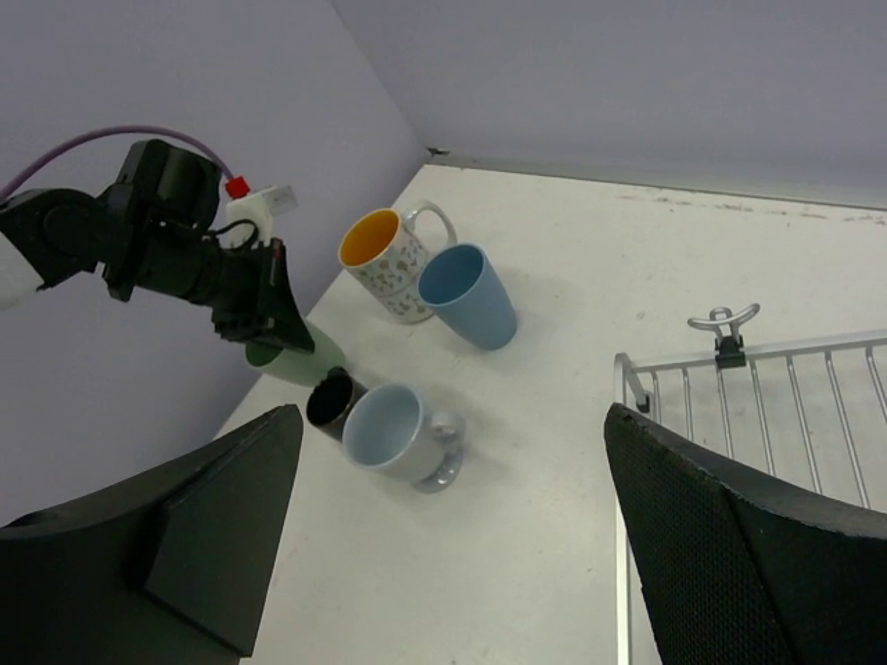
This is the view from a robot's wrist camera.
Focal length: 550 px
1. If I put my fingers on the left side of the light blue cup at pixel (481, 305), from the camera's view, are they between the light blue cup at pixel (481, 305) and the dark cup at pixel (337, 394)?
Yes
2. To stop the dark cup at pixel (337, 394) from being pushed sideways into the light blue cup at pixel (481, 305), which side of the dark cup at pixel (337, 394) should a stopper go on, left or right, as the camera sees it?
Right
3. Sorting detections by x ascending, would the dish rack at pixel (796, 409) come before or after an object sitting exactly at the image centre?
After
